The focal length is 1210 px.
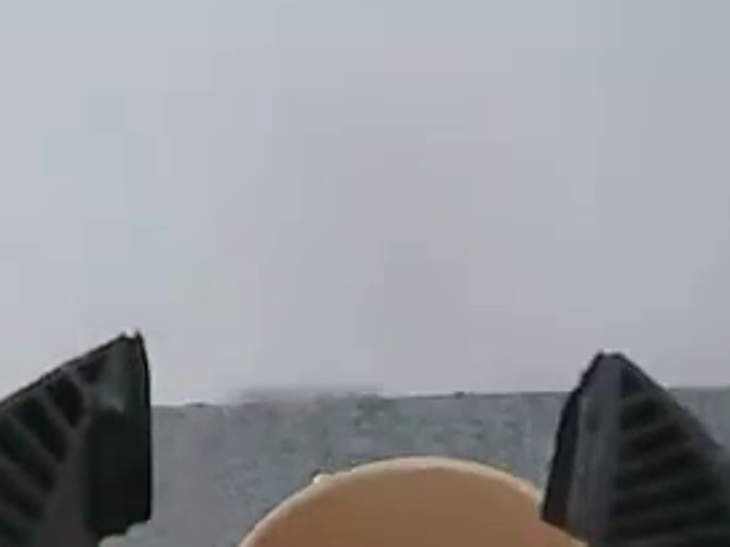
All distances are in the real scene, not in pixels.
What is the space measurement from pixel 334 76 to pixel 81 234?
0.155 m

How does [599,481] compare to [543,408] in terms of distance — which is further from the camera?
[543,408]

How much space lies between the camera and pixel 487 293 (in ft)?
1.773

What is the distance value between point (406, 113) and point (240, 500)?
17.5cm

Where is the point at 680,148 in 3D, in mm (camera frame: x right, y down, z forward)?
(122, -49, 482)

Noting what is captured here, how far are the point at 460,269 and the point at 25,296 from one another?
0.216m

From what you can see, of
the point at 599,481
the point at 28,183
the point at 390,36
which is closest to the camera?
the point at 599,481

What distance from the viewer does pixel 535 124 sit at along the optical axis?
48.6 cm

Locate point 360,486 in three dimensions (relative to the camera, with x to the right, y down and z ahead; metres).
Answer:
(-0.001, 0.043, 0.254)

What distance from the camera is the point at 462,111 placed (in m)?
0.488

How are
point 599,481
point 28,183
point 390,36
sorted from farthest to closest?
point 28,183 → point 390,36 → point 599,481

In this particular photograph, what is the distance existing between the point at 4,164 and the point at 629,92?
278mm

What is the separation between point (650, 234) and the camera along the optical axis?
50.8 cm

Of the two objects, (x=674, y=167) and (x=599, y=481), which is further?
(x=674, y=167)

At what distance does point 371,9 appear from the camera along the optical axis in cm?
46.7

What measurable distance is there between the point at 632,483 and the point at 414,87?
389mm

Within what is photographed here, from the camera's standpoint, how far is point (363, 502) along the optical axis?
0.842 feet

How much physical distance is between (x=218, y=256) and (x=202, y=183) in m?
0.039

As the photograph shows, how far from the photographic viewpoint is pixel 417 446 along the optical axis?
52.4 cm

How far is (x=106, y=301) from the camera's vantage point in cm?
58.3

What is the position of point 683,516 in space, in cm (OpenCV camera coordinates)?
(2.5, 1.9, 10.3)

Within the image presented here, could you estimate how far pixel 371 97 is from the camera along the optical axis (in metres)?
0.492

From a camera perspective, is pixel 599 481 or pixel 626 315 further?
pixel 626 315
